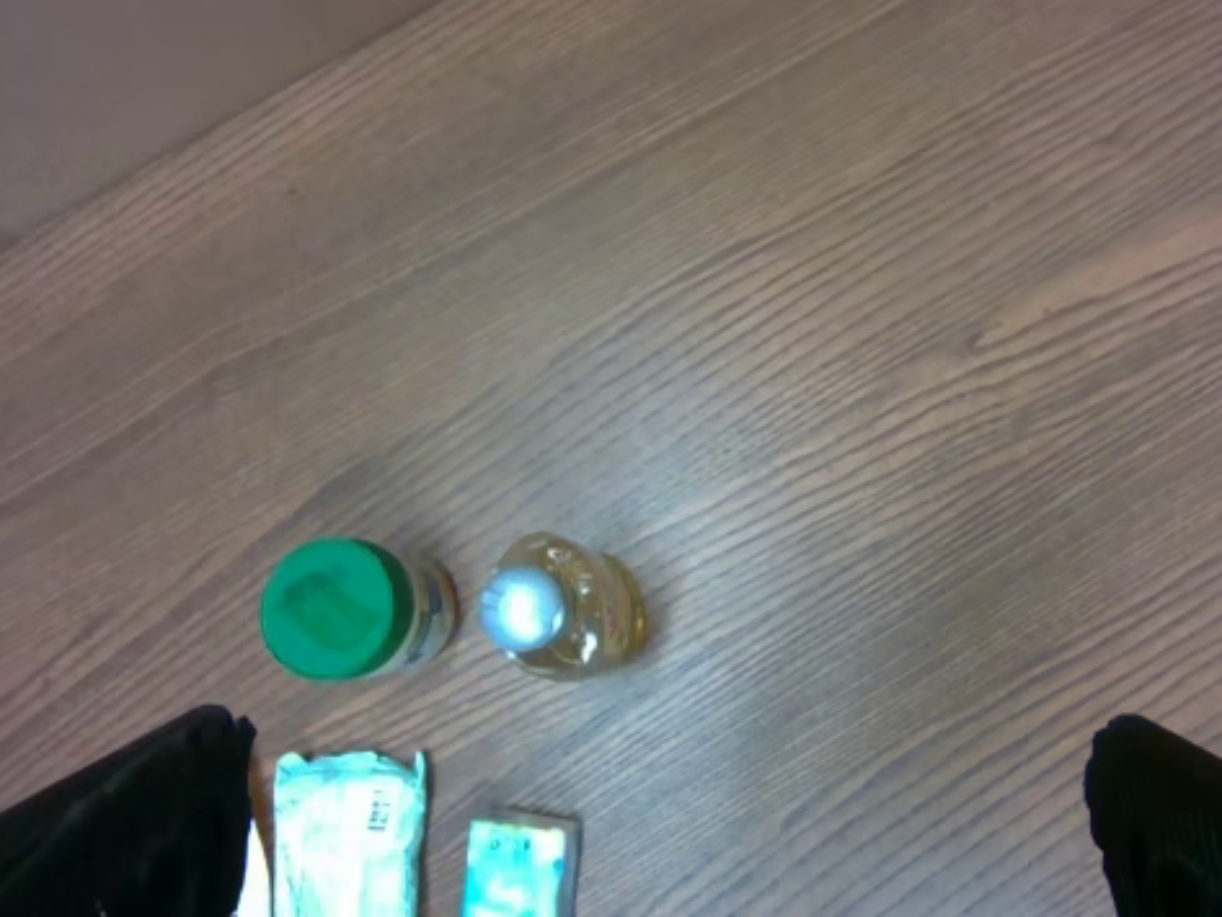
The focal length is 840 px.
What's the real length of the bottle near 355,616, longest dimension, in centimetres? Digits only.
9.3

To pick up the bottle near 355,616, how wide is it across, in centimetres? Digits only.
6.2

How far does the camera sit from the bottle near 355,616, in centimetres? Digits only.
38.5

